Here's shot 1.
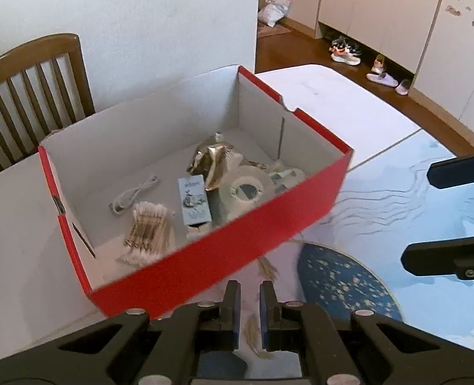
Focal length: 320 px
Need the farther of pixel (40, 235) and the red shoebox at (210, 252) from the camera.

Pixel (40, 235)

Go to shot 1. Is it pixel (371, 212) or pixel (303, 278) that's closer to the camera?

Pixel (303, 278)

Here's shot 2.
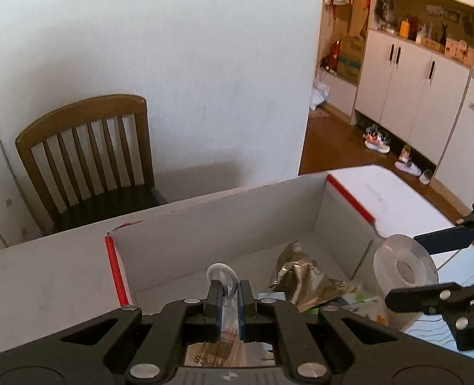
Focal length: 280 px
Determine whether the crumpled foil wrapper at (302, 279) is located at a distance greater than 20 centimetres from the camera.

Yes

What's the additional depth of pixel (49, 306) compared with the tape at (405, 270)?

About 11.5 centimetres

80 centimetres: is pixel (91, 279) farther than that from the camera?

No

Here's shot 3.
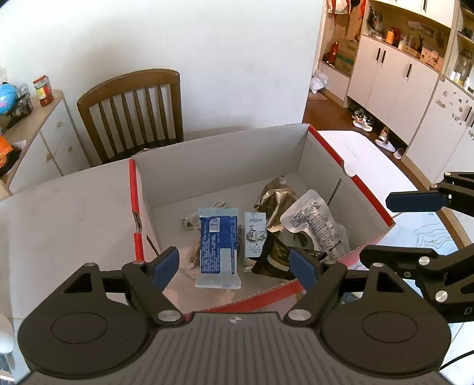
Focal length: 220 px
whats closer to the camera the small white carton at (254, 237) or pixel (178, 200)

The small white carton at (254, 237)

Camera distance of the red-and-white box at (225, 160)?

About 33.3 centimetres

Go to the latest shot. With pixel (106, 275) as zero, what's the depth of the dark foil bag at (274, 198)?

About 23.1 centimetres

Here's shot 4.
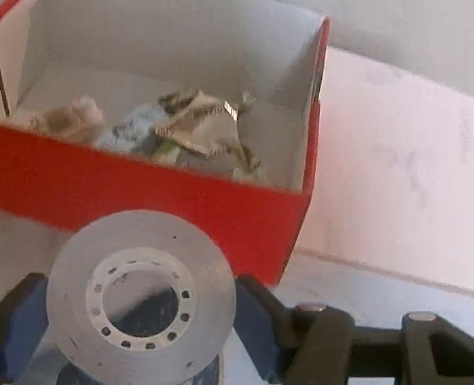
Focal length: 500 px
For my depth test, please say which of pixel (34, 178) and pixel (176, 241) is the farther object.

Pixel (34, 178)

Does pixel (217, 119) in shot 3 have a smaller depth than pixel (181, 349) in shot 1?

No

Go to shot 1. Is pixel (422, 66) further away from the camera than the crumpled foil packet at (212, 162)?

Yes

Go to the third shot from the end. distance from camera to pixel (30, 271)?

About 33.5 centimetres

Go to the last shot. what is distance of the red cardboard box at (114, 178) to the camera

About 30.5 centimetres

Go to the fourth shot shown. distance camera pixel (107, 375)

About 13.3 centimetres

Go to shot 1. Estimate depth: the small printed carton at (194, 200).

About 35.9 centimetres

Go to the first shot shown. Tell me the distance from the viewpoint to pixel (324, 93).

About 57.5 centimetres

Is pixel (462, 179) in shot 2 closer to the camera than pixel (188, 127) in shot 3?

No

